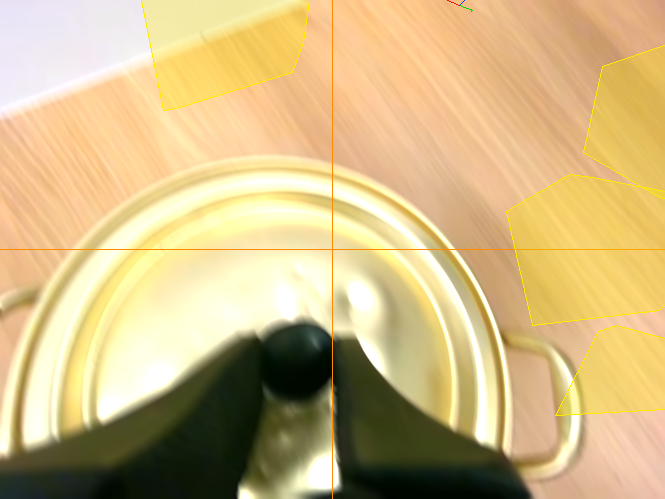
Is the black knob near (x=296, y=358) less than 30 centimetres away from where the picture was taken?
Yes
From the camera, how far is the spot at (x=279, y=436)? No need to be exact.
14 centimetres
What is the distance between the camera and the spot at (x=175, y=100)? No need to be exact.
27 centimetres
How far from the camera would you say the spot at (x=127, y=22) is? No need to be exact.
26 centimetres
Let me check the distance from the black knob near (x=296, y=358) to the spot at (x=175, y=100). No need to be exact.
22 centimetres
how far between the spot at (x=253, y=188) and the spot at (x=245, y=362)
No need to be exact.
7 centimetres
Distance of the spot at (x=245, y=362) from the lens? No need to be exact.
11 centimetres
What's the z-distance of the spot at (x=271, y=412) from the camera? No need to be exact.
14 centimetres
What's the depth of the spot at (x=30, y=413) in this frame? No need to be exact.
13 centimetres
